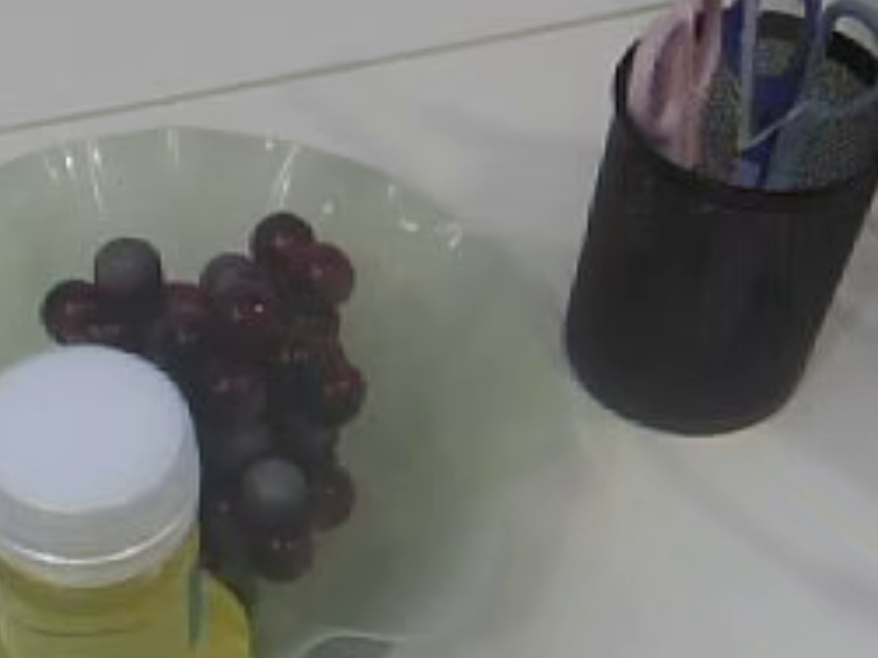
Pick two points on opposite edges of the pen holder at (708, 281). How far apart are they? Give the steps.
Actual size ≈ 7.6 cm
Edge pixels: (589, 220), (842, 272)
Apparent size = √((842 − 589)² + (272 − 220)²) = 258 px
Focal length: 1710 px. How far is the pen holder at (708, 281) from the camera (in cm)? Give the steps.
Depth = focal length × actual size ÷ apparent size = 1710 × 7.6 ÷ 258 = 50.4 cm
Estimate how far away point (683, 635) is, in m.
0.513
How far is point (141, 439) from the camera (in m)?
0.290
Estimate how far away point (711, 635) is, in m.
0.514
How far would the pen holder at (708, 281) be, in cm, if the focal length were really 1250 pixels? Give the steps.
Depth = focal length × actual size ÷ apparent size = 1250 × 7.6 ÷ 258 = 36.8 cm
